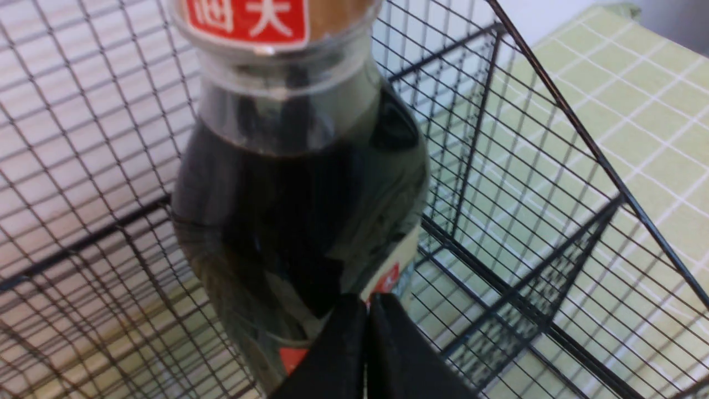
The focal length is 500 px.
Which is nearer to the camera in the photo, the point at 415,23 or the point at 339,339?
the point at 339,339

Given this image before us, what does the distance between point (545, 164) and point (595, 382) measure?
184 millimetres

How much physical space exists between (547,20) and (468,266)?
291mm

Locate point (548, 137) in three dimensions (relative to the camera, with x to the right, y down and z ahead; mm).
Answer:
(169, -61, 443)

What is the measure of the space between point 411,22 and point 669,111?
29.3 cm

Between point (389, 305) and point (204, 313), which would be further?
point (204, 313)

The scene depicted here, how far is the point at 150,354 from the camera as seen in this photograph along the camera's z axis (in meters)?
0.314

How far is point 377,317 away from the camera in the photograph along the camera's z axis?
0.101 meters

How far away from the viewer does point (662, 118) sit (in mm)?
465

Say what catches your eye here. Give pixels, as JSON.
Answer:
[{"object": "tan-capped bottle", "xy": [299, 183]}]

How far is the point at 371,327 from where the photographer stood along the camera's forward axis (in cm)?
10.1

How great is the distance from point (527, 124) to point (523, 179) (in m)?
0.068

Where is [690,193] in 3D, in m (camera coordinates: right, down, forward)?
(0.271, -0.010, 0.409)

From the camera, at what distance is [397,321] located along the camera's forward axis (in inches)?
3.90

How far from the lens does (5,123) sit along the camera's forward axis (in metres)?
0.241

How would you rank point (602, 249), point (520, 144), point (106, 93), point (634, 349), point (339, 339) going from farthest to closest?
1. point (520, 144)
2. point (602, 249)
3. point (634, 349)
4. point (106, 93)
5. point (339, 339)

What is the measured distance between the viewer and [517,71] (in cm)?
50.2

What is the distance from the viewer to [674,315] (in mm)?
339
